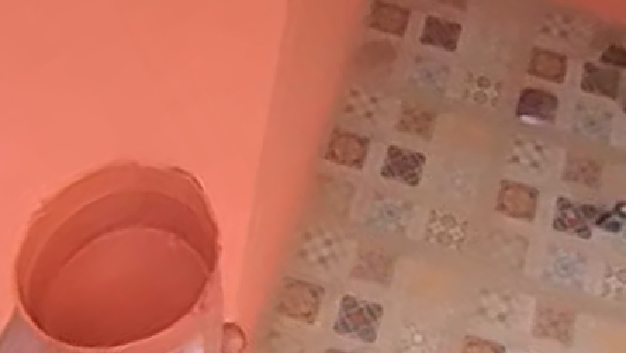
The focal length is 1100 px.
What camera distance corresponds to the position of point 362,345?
2.79 meters

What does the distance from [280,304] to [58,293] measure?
2289 millimetres

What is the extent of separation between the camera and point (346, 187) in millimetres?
2964

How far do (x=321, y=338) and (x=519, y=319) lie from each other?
522 millimetres

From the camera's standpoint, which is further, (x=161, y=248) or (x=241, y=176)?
(x=241, y=176)

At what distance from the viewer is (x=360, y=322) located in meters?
2.81

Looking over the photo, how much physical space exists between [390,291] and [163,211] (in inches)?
94.99

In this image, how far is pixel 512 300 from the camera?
2904mm

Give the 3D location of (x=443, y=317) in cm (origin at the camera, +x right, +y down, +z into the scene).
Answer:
(33.5, 36.1, 285.7)

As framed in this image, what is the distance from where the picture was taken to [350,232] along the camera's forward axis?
291.8cm

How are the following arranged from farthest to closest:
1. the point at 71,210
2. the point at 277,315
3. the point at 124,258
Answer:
the point at 277,315 > the point at 124,258 > the point at 71,210

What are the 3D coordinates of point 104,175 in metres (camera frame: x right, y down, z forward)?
(-0.091, -0.001, 0.480)

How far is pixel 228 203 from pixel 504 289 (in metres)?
1.20

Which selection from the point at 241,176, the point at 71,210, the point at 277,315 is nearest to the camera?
the point at 71,210

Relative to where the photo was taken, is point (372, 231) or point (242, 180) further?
point (372, 231)

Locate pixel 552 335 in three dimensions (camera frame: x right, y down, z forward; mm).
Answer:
(608, 405, 2855)

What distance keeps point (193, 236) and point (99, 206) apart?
1.87 inches

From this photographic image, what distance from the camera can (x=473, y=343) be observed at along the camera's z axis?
9.277 ft

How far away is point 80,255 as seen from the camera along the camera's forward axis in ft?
1.73

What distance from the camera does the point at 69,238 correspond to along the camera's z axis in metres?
0.51

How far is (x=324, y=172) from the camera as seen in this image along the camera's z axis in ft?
9.74

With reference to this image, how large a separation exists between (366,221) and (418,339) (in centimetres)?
34.1

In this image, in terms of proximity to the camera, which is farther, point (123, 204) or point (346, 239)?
point (346, 239)
